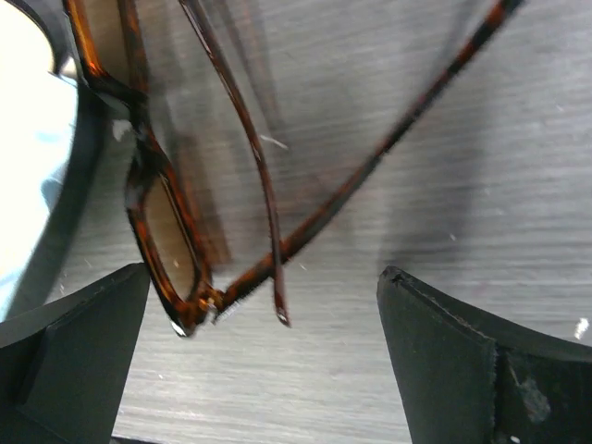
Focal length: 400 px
camera range to point (204, 77):
139 millimeters
front-most of point (260, 154), point (235, 275):
Point (260, 154)
point (66, 371) camera depth:
87 millimeters
